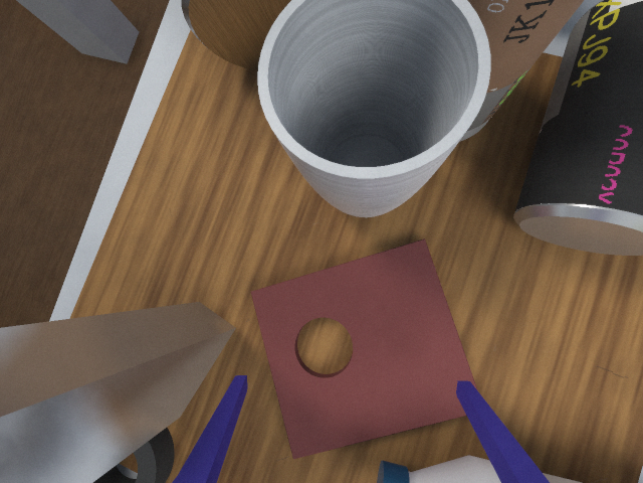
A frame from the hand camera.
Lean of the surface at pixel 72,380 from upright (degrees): 0
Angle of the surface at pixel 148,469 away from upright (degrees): 90
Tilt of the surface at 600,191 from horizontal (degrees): 27
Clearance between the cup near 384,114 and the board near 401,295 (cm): 2.2
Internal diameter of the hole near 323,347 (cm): 3.7
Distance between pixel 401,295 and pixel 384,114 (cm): 10.9
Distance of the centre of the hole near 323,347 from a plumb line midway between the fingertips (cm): 2.1
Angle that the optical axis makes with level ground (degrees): 80
